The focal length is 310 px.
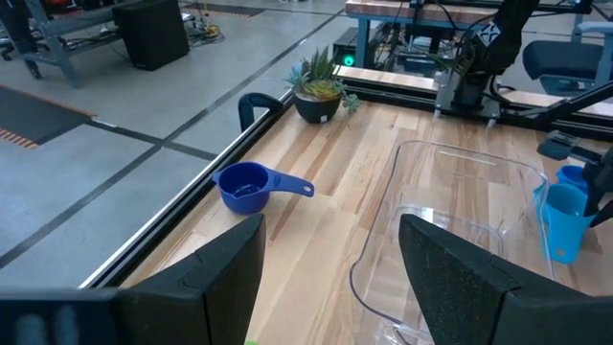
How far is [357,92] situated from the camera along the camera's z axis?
73.2cm

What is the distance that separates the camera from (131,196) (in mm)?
1777

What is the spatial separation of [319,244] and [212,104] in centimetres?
251.5

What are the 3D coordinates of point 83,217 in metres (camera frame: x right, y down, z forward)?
(-1.217, 0.226, 1.663)

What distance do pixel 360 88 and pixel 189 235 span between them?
1.703ft

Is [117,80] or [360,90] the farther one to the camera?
[117,80]

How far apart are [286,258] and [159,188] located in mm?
1671

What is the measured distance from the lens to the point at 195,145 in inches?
86.28

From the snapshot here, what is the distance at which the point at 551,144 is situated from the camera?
0.391 meters

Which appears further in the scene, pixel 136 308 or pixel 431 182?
pixel 431 182

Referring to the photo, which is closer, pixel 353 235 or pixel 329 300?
pixel 329 300

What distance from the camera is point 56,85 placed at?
9.872 ft

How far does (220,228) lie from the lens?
1.434ft

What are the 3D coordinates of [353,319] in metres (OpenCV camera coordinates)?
(0.049, 0.156, 0.335)

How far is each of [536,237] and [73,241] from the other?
6.126 ft

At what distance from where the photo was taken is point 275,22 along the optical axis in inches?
184.44

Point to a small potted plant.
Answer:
(321, 91)

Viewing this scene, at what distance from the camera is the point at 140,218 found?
64.37 inches
